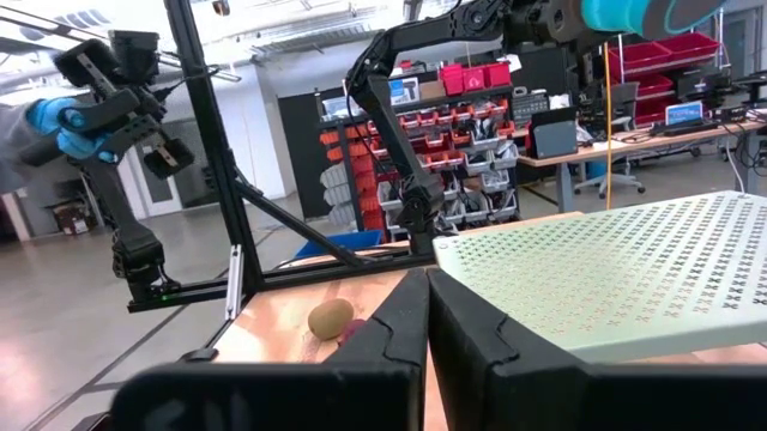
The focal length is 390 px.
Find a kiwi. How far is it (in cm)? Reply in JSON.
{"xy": [331, 315], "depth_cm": 55.9}
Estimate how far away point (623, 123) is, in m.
3.144
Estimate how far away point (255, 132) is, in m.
5.137
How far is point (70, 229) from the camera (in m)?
5.246
